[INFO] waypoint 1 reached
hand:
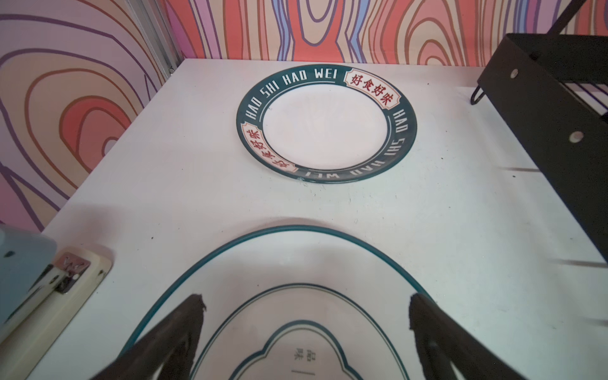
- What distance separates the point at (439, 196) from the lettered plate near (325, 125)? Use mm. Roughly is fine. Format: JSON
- {"answer_mm": 139}
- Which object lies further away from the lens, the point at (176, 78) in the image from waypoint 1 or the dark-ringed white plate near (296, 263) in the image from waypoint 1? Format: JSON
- {"answer": "point at (176, 78) in the image from waypoint 1"}
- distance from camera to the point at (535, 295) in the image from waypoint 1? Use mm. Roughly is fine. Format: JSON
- {"answer_mm": 153}
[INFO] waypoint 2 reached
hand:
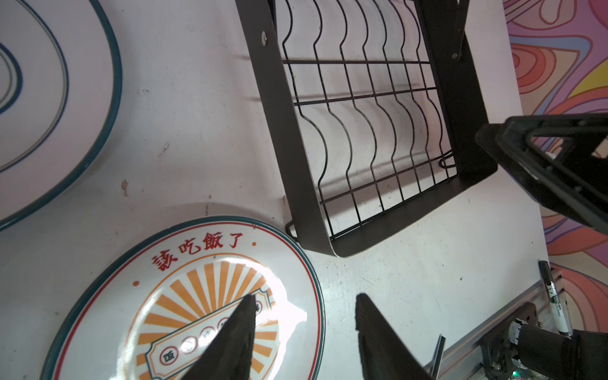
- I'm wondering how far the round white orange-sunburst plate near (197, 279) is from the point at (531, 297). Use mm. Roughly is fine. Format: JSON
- {"answer_mm": 627}
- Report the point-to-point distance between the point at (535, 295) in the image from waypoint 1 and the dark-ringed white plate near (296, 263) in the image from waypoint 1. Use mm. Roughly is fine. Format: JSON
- {"answer_mm": 173}
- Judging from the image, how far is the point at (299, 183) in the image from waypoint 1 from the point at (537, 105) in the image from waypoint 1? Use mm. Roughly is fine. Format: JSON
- {"answer_mm": 229}
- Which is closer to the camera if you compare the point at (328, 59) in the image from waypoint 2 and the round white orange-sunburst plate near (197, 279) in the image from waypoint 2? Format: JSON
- {"answer": "round white orange-sunburst plate near (197, 279) in the image from waypoint 2"}
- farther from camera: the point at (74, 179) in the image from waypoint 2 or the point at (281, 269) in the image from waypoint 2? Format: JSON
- {"answer": "point at (281, 269) in the image from waypoint 2"}
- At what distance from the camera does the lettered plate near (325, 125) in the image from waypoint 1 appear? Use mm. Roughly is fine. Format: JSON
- {"answer_mm": 255}
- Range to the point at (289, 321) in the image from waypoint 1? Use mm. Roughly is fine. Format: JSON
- {"answer_mm": 142}
